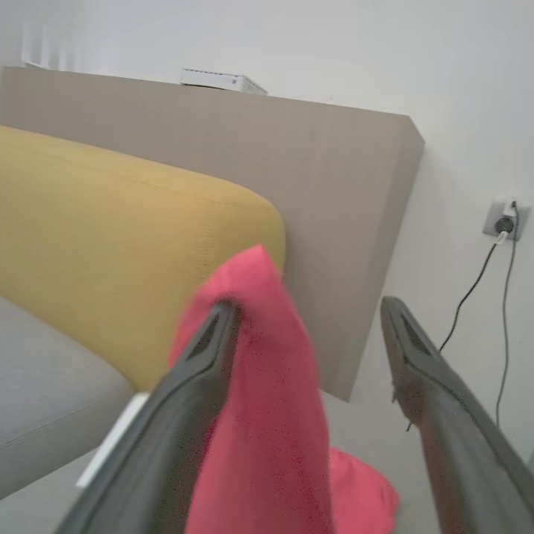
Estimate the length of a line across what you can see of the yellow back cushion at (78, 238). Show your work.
Real span ≈ 36.0 cm
Opposite edges: (30, 312), (131, 157)
Span in the image = √((131 − 30)² + (312 − 157)²) = 185 px
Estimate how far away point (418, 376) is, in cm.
7.6
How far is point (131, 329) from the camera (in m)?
0.612
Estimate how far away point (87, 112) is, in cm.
100.1
